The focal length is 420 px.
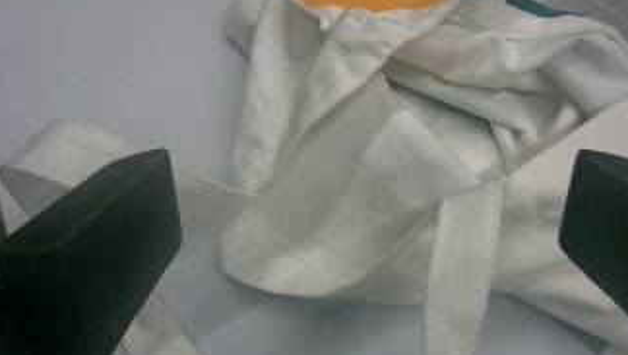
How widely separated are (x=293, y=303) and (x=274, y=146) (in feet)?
0.266

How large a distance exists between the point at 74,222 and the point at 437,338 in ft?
0.396

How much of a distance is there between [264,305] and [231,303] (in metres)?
0.016

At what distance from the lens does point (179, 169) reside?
16.1cm

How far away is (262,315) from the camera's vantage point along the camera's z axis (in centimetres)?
21.1

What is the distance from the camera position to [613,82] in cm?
26.4

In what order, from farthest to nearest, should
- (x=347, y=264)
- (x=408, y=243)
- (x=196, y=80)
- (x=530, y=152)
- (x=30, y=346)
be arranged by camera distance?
(x=196, y=80)
(x=530, y=152)
(x=347, y=264)
(x=408, y=243)
(x=30, y=346)

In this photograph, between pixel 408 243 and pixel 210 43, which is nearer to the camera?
pixel 408 243

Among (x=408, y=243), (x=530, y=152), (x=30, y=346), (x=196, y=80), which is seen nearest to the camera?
(x=30, y=346)

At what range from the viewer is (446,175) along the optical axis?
0.690 feet

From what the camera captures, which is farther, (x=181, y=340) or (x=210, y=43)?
(x=210, y=43)

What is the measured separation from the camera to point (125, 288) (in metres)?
0.075

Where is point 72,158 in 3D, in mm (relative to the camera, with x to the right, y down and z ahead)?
(-83, -7, 150)

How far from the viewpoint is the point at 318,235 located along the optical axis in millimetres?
230

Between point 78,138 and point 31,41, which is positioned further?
point 31,41

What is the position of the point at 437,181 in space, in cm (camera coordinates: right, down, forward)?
(6.3, 0.2, 21.1)

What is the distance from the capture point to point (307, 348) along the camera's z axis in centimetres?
20.3

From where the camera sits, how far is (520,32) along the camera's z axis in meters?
0.284

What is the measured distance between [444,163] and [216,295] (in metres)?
0.133

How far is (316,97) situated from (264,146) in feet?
0.131

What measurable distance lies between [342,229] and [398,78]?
0.131 m

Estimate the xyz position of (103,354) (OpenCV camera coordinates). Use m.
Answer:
(-0.033, 0.028, 0.069)

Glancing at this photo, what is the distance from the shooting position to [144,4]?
1.141ft
